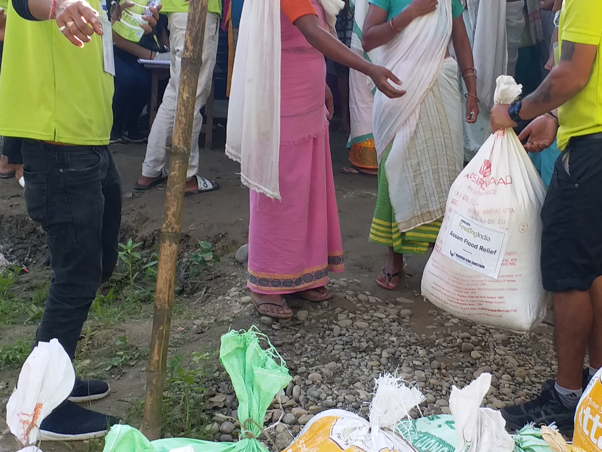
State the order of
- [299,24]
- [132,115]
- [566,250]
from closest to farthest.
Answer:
[566,250]
[299,24]
[132,115]

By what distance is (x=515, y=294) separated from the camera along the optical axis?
9.78 ft

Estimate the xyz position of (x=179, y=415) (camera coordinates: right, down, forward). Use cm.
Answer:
(-41, 65, 324)

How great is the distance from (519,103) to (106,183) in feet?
4.78

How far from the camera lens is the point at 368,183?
6.03 meters

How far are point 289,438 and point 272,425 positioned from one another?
0.30 ft

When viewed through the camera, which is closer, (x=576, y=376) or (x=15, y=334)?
(x=576, y=376)

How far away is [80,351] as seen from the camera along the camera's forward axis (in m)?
3.94

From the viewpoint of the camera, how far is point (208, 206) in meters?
5.52

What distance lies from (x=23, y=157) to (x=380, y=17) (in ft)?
7.01

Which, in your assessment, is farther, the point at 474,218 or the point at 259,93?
the point at 259,93

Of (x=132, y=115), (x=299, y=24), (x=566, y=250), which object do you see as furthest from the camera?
(x=132, y=115)

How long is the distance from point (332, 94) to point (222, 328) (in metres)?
3.92

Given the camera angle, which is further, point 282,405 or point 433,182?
point 433,182

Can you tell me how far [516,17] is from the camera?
6.51 metres

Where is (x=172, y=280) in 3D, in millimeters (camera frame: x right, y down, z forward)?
(-330, 140, 2429)

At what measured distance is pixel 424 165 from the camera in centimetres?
434

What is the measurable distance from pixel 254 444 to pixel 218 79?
645 centimetres

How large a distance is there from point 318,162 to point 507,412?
143 centimetres

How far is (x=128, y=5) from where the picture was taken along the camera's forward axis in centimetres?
299

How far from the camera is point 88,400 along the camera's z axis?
339 cm

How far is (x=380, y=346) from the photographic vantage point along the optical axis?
3.77 meters

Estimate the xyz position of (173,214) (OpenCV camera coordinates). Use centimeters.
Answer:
(-32, -3, 237)
